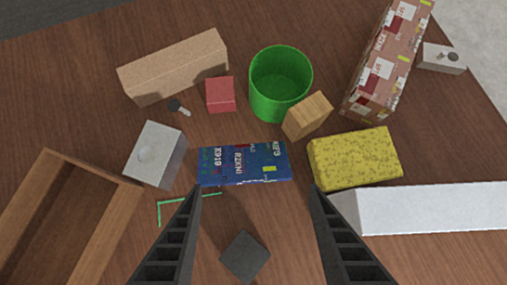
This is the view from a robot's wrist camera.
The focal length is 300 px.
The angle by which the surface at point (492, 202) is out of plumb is 90°.
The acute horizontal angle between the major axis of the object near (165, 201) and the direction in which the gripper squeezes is 9°.
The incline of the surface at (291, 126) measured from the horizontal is 90°.
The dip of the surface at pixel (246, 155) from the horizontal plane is 29°.
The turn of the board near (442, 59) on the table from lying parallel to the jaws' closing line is 13°.
